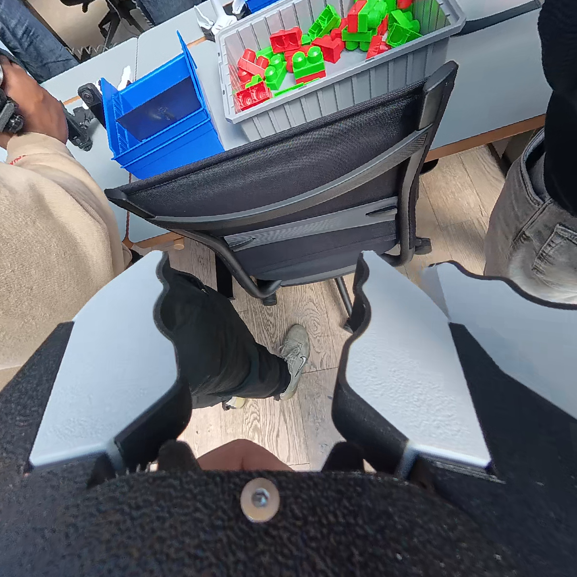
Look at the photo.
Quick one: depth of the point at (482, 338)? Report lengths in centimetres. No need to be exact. The depth is 10 cm.
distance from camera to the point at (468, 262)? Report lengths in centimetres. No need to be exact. Its depth is about 123 cm.
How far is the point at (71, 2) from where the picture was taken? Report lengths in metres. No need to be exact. Roughly 1.91 m from the viewpoint.
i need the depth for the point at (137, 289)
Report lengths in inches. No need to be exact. It's roughly 4 in from the lens.
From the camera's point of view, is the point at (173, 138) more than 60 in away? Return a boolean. false
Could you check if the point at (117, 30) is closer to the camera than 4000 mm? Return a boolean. true
